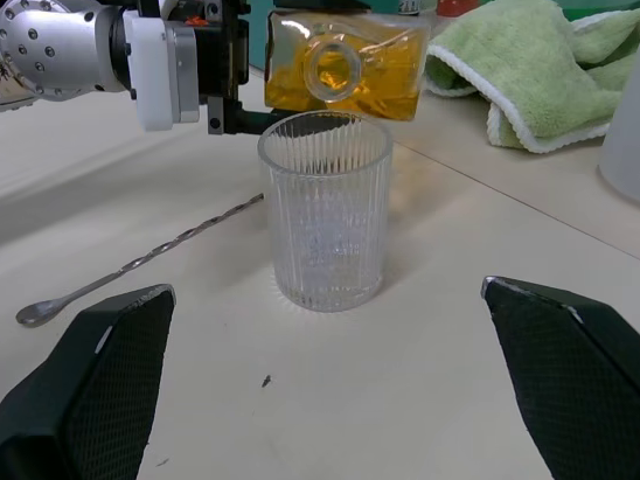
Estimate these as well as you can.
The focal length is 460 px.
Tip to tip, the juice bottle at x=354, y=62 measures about 82 mm.
